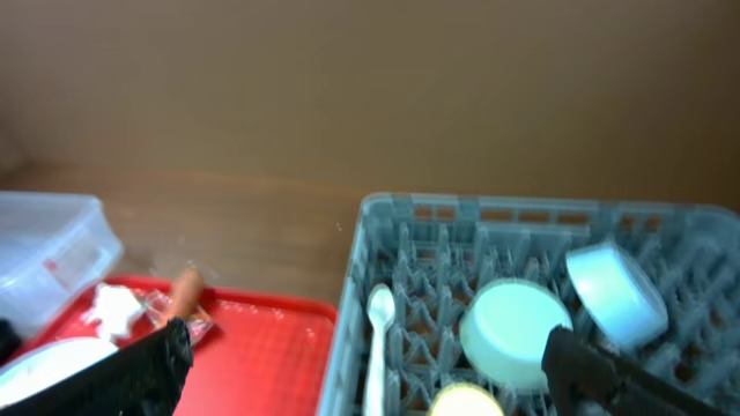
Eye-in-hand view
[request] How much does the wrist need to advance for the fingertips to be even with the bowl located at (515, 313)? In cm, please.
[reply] around 23.9 cm
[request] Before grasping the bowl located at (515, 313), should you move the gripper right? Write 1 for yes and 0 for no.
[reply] 1
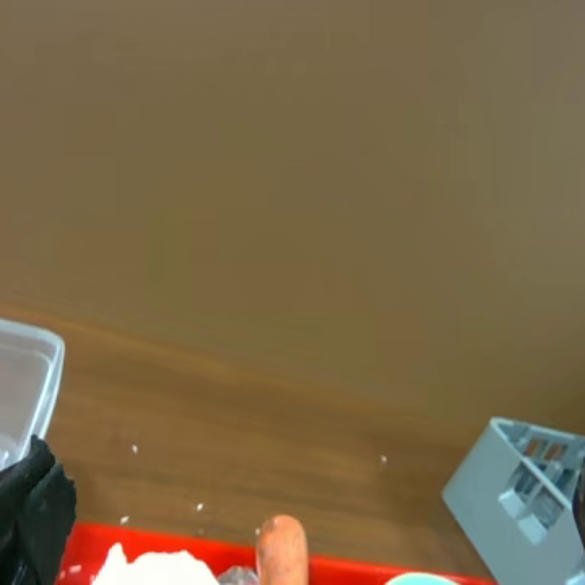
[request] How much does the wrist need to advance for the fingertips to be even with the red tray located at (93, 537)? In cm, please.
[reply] around 16.0 cm
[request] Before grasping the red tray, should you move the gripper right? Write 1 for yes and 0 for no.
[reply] 0
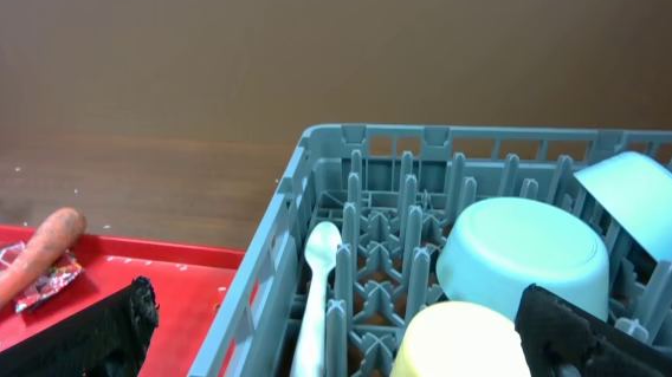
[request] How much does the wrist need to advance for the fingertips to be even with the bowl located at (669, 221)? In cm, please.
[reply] around 15.4 cm
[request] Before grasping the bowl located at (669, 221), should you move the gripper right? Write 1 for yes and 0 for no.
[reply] 1
